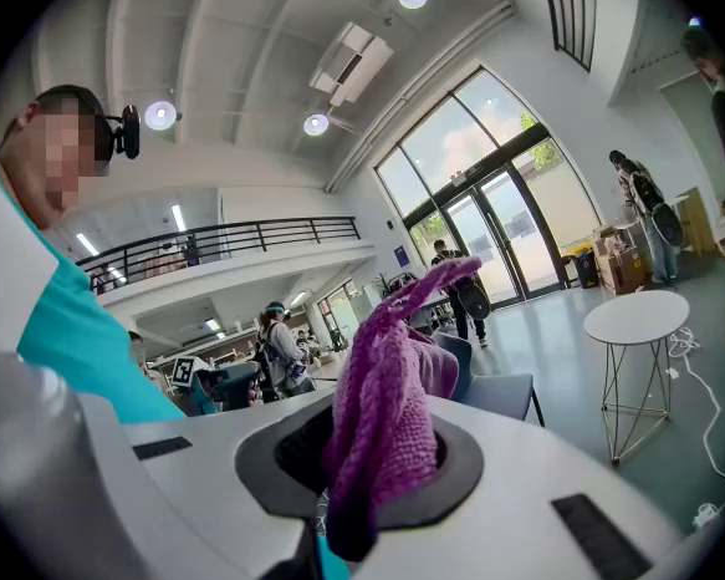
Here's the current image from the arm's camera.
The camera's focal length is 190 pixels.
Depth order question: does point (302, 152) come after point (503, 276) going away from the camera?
yes
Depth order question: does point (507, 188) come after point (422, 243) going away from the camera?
no
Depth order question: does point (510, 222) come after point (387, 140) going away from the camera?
no
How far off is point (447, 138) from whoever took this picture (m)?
approximately 3.13 meters
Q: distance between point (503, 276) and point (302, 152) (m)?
approximately 5.82 meters
